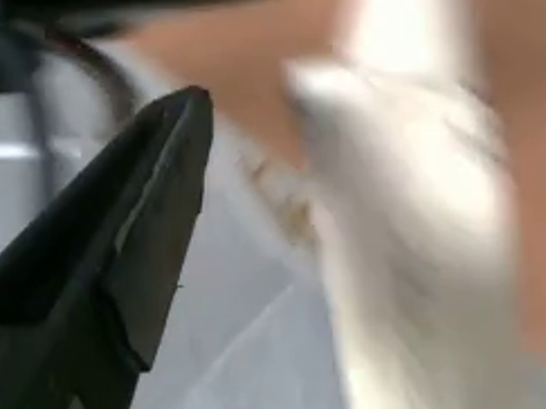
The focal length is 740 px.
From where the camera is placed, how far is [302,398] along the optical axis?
1.365 meters

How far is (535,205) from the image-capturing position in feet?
1.546

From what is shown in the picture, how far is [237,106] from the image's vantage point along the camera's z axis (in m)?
0.672

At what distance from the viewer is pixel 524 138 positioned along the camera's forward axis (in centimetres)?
51.0

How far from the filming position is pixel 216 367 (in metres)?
1.468

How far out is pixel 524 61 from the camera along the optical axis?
557mm

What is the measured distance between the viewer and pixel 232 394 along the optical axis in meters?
1.433

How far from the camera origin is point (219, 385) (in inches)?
57.45

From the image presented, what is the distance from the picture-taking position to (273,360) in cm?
143.4
